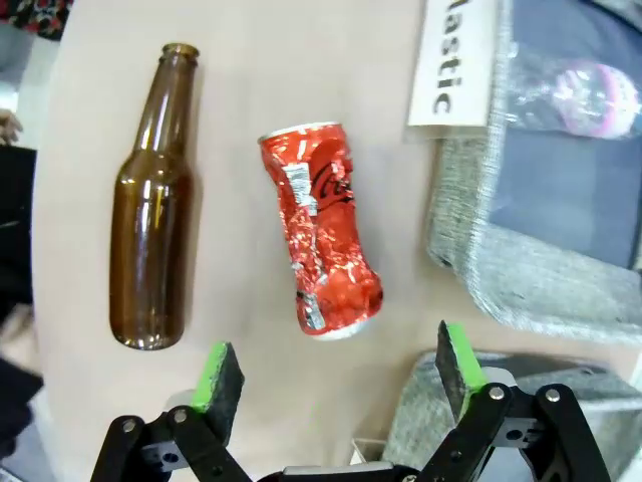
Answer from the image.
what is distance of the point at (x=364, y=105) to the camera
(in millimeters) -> 228 millimeters
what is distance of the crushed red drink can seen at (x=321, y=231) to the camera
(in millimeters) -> 205 millimeters
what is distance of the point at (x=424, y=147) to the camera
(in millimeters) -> 232 millimeters
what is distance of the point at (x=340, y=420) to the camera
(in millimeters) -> 268 millimeters
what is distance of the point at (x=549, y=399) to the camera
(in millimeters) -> 85 millimeters
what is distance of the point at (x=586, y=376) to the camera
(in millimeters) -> 229 millimeters
